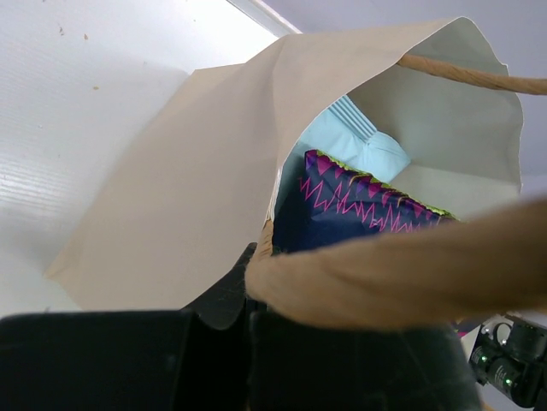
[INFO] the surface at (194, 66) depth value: 383 mm
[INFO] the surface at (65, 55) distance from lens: 301 mm
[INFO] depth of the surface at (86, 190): 315 mm
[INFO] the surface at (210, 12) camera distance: 392 mm
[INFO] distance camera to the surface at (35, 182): 289 mm
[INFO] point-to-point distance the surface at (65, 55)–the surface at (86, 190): 124 mm
